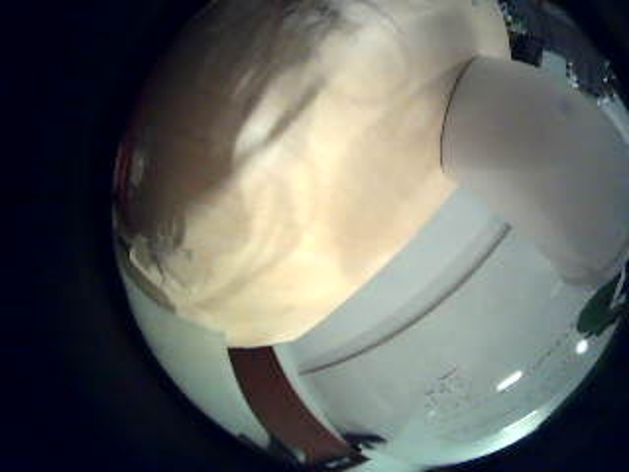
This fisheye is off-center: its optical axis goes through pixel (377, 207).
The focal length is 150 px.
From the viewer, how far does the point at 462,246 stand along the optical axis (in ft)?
1.879

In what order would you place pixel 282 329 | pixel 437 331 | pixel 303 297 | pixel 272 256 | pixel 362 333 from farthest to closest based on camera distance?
pixel 362 333 > pixel 437 331 > pixel 282 329 > pixel 303 297 > pixel 272 256

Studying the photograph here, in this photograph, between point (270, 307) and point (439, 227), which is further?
point (439, 227)

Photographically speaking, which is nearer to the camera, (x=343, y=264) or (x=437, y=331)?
(x=343, y=264)

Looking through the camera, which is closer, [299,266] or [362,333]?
[299,266]

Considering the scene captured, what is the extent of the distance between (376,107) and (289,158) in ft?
0.189

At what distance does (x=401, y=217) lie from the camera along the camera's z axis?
17.9 cm

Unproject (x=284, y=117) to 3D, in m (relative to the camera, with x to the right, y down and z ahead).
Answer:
(-0.044, -0.042, 0.054)

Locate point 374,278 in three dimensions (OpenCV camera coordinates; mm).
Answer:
(-15, 366, 722)

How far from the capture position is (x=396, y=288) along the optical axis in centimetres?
65.7

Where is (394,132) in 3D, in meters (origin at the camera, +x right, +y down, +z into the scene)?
(0.012, -0.053, 0.097)

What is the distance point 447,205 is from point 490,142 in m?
0.613

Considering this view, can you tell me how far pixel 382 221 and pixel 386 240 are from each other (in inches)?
1.88

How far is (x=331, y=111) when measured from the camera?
0.215 ft

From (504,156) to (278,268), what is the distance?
20.2cm

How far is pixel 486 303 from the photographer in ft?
1.461

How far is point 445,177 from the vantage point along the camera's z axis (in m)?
0.184

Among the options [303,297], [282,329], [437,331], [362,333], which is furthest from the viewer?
[362,333]

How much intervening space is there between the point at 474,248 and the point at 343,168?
2.171 ft

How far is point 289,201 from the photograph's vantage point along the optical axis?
83 mm

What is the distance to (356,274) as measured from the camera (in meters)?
0.211

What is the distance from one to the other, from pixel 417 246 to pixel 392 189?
59.4cm

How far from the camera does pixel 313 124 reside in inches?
2.56
